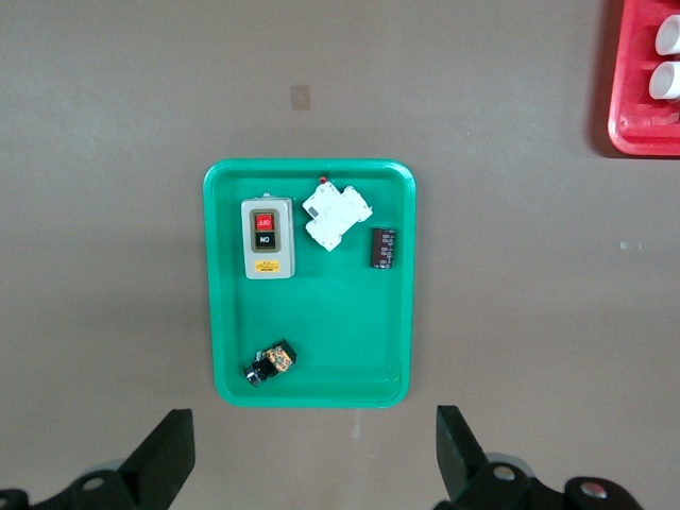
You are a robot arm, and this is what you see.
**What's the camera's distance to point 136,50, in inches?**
The camera is 19.8 inches from point 136,50.

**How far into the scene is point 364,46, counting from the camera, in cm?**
I'd estimate 49.8 centimeters.

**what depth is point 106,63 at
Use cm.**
50.5 centimeters.

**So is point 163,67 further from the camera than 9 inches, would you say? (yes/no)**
Yes

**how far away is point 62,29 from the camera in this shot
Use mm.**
The depth is 498 millimeters.

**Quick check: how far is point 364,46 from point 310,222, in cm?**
It comes to 22.4 centimeters.

